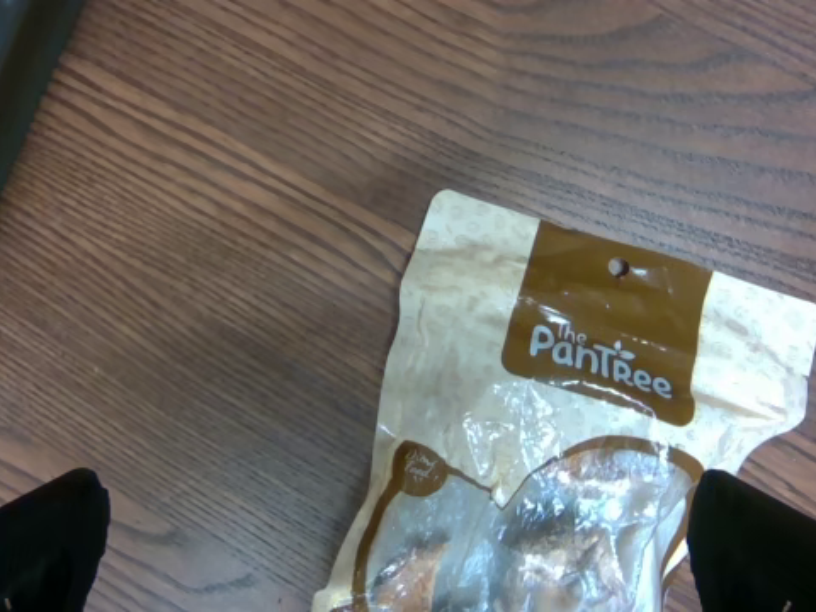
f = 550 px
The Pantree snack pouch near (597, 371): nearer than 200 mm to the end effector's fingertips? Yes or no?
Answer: yes
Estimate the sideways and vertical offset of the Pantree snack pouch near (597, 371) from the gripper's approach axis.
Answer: right 75 mm; down 35 mm
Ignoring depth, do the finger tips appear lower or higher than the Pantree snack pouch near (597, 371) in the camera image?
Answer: lower
